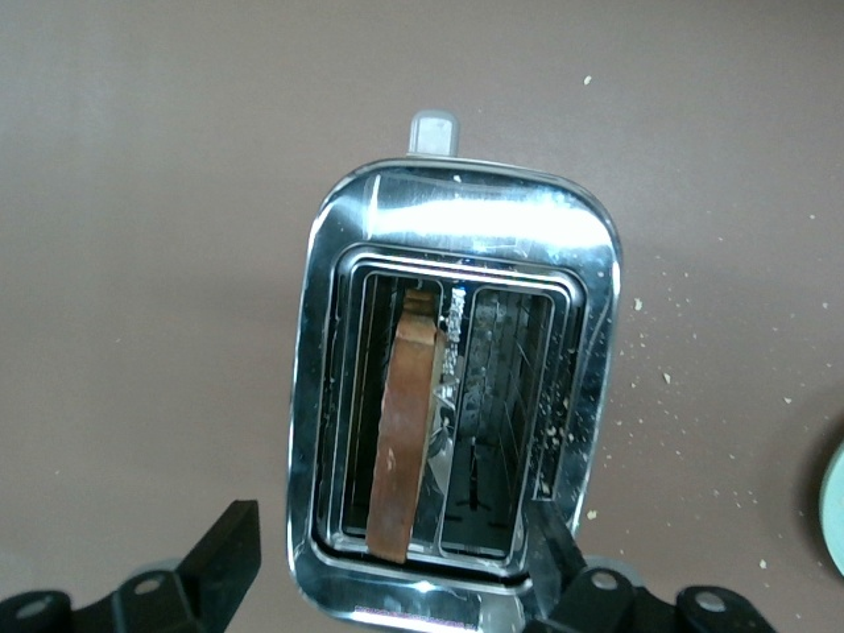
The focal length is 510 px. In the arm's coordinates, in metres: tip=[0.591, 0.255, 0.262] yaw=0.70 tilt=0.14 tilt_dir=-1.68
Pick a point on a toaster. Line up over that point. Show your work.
Toaster: pixel (455, 397)
Going straight down, the gripper lands at: (409, 461)
Offset right in the picture ≈ 0.016 m
Offset up in the picture ≈ 0.009 m
Picture right, in the arm's axes = (cos(yaw), sin(yaw)) = (cos(0.70), sin(0.70)) = (0.765, 0.644)
Picture up, in the arm's axes = (-sin(yaw), cos(yaw)) = (-0.644, 0.765)
Move = offset right * picture right + offset up * picture up = 0.016 * (0.765, 0.644) + 0.009 * (-0.644, 0.765) = (0.006, 0.017) m
Goal = tip + move = (0.591, 0.255) + (0.006, 0.017) = (0.597, 0.272) m
Distance to move = sqrt(0.006^2 + 0.017^2) = 0.018 m
Lined up already (within 0.02 m)? 0.018 < 0.02, so yes
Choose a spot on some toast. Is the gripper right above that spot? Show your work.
Toast: pixel (405, 427)
Going straight down, the gripper lands at: (409, 461)
Offset right in the picture ≈ -0.002 m
Offset up in the picture ≈ 0.013 m
Picture right, in the arm's axes = (cos(yaw), sin(yaw)) = (cos(0.70), sin(0.70)) = (0.765, 0.644)
Picture up, in the arm's axes = (-sin(yaw), cos(yaw)) = (-0.644, 0.765)
Move = offset right * picture right + offset up * picture up = -0.002 * (0.765, 0.644) + 0.013 * (-0.644, 0.765) = (-0.010, 0.009) m
Goal = tip + move = (0.591, 0.255) + (-0.010, 0.009) = (0.581, 0.264) m
Distance to move = sqrt((-0.010)^2 + 0.009^2) = 0.013 m
Lined up (within 0.02 m)? 0.013 < 0.02, so yes
